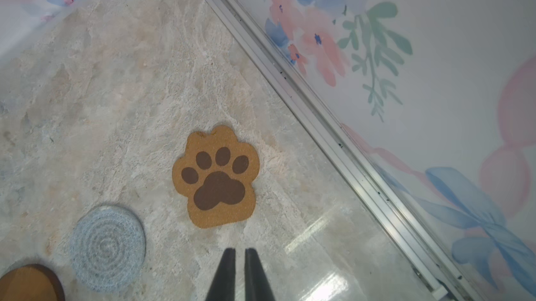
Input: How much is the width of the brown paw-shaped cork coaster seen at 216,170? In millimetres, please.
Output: 114 millimetres
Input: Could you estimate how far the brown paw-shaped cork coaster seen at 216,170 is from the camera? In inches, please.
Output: 11.2 inches
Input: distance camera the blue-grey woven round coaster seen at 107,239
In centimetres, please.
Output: 28.8 centimetres
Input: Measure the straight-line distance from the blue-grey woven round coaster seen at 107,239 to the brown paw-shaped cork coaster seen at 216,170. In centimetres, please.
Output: 16.9 centimetres
